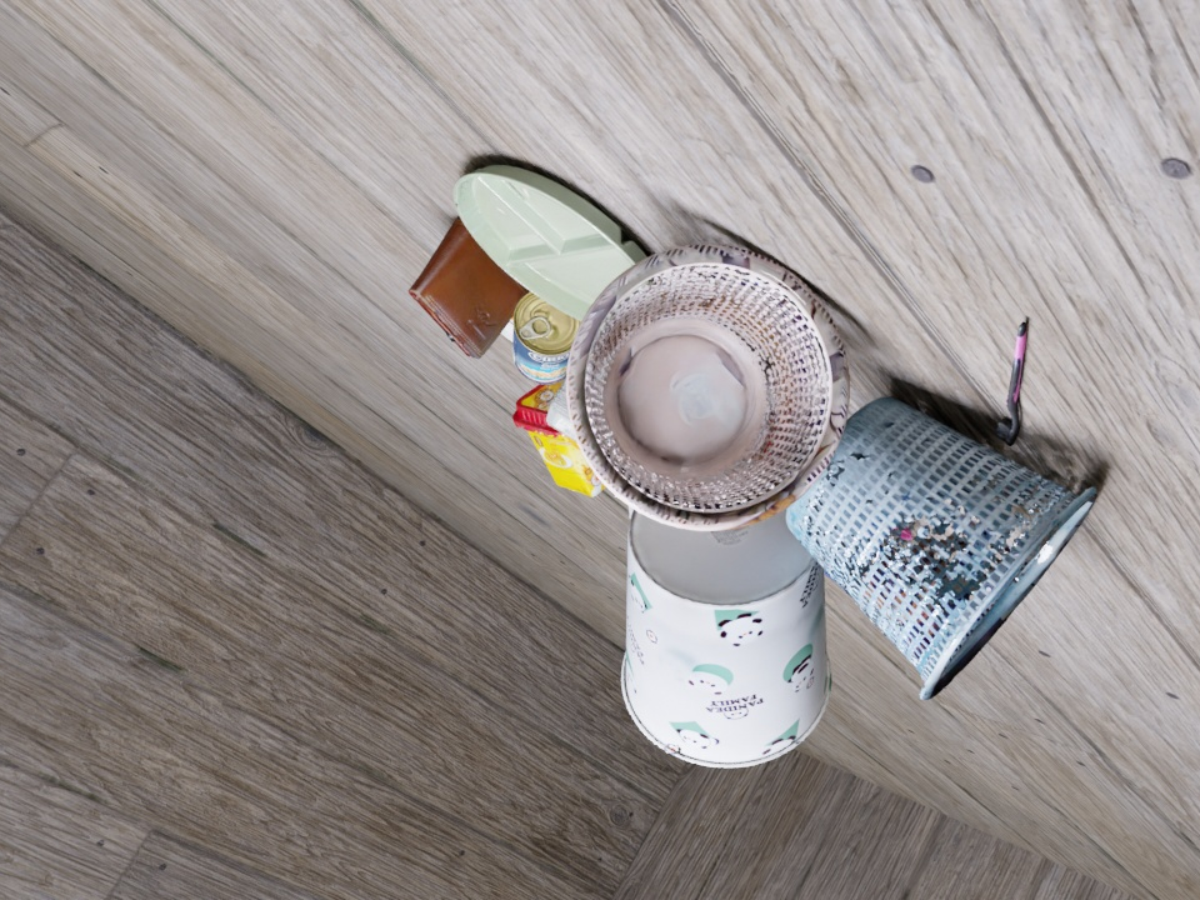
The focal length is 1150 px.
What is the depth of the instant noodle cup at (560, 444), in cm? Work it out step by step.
Opposite edges: (542, 384), (589, 497)
Actual span parallel to the image plane: about 14.8 cm
Apparent span = sqrt((589 - 542)^2 + (497 - 384)^2) = 122 px
Depth = focal length * actual span / apparent span = 1150 * 14.8 / 122 = 139.5 cm
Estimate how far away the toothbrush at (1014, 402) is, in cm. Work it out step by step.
Opposite edges: (1028, 318), (1002, 442)
Actual span parallel to the image plane: about 9.7 cm
Apparent span = sqrt((1028 - 1002)^2 + (442 - 318)^2) = 127 px
Depth = focal length * actual span / apparent span = 1150 * 9.7 / 127 = 87.8 cm
